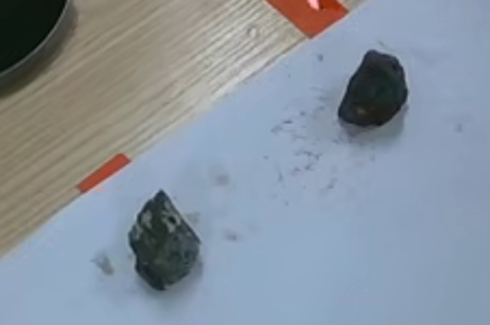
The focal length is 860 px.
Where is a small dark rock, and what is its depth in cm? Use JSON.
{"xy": [376, 89], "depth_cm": 28.9}
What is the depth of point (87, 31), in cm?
33.5
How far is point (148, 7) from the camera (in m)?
0.34
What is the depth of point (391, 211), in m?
0.28
